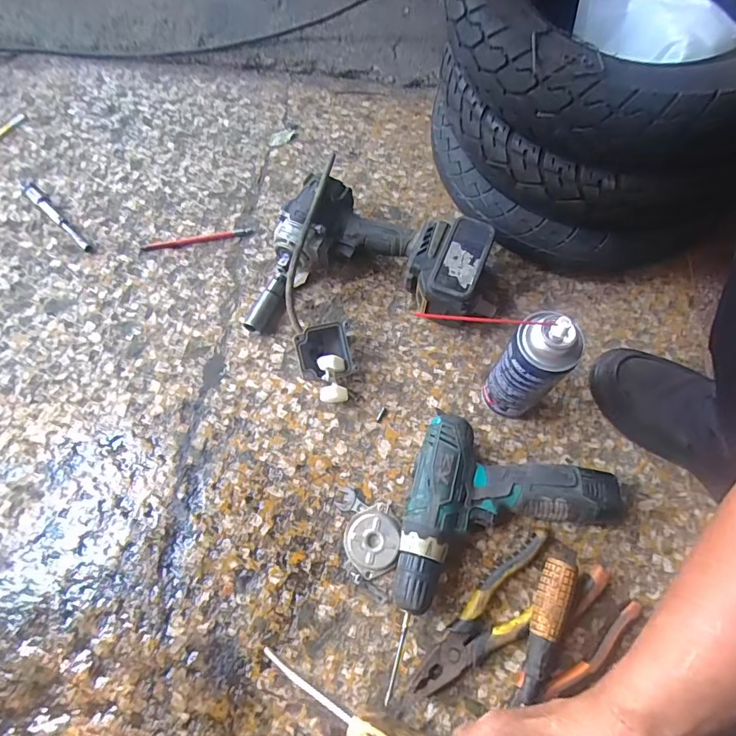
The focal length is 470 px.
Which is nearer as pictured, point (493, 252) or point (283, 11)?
point (493, 252)

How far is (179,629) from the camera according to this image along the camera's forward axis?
1.480ft

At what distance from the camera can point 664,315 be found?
57.2 cm

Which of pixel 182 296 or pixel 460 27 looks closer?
pixel 460 27

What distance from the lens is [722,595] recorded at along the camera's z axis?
0.25 m

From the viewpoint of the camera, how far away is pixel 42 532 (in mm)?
483

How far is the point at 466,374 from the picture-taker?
1.794ft

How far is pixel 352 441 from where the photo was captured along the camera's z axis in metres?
0.52

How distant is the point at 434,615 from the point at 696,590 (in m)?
0.25

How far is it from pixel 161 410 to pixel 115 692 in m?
0.27

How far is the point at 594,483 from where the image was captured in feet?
1.49

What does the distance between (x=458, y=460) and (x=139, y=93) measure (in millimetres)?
705

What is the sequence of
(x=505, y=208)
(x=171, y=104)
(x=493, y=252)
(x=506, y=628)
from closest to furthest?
(x=506, y=628), (x=505, y=208), (x=493, y=252), (x=171, y=104)

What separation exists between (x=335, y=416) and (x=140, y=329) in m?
0.26

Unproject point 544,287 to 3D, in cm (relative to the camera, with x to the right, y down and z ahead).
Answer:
(22.0, -10.0, 58.7)

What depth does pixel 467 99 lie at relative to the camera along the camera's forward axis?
50.2 centimetres

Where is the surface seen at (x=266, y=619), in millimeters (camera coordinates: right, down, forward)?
(-98, 244, 456)

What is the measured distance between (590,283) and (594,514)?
29.1cm

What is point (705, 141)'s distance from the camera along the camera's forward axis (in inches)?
16.54

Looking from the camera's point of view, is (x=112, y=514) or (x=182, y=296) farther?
(x=182, y=296)

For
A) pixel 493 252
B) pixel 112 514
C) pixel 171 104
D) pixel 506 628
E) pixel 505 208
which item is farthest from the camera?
pixel 171 104

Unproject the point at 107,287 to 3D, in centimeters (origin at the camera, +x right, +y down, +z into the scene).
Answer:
(-32.4, -10.1, 58.5)

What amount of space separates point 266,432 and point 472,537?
0.811ft
